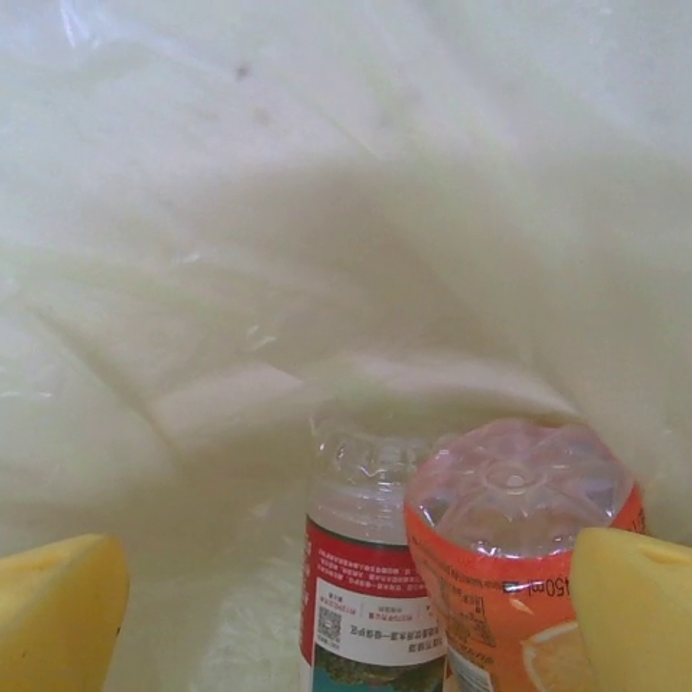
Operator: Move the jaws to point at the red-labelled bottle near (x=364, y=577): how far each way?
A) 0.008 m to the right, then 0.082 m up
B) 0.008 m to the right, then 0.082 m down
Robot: B
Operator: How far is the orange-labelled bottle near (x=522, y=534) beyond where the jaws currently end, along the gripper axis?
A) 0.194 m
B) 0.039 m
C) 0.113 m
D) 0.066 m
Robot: B
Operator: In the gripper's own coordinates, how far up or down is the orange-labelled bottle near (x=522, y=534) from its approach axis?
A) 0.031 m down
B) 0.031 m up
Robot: A
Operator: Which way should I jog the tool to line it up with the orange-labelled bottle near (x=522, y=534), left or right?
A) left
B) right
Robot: B
